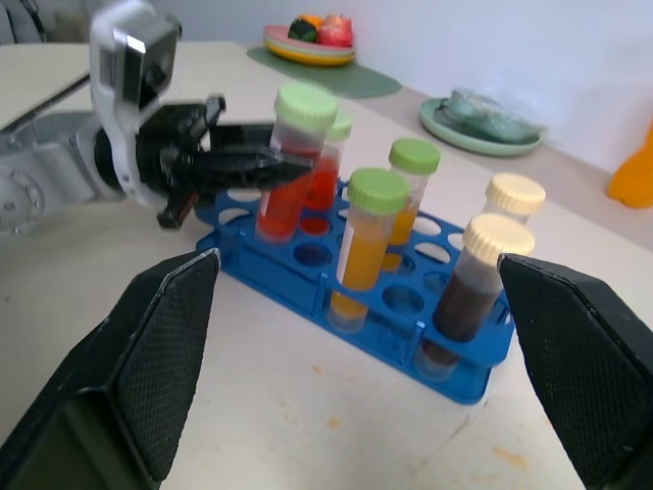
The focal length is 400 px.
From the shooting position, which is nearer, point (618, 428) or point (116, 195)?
point (618, 428)

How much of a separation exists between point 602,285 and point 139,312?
8.2cm

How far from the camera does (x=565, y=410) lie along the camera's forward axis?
74 millimetres

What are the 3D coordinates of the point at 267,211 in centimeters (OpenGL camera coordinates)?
(-3.7, 2.2, -27.8)

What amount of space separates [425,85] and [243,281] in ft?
2.079

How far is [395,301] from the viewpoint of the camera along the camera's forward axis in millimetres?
273

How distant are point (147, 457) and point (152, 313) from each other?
2.3 cm

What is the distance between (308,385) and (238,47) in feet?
2.645

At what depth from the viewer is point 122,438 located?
0.058 m

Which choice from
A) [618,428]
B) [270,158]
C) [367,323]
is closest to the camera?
[618,428]

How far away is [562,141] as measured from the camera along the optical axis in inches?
25.57

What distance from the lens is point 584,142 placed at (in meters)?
0.628

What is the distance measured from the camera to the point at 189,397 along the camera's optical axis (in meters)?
0.080

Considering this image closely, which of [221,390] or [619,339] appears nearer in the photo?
[619,339]

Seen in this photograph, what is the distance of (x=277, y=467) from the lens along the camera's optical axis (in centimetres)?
21.5

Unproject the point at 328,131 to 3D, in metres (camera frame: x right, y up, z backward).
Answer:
(0.004, 0.076, -0.271)

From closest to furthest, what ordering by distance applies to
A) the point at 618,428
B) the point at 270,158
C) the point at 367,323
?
the point at 618,428, the point at 270,158, the point at 367,323

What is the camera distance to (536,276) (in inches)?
3.29

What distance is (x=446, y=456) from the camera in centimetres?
23.2

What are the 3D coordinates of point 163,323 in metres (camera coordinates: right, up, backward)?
(-0.027, -0.013, -0.068)

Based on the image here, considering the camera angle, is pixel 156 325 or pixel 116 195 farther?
pixel 116 195

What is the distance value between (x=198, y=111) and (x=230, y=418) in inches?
7.45

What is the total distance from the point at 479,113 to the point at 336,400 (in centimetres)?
46.7
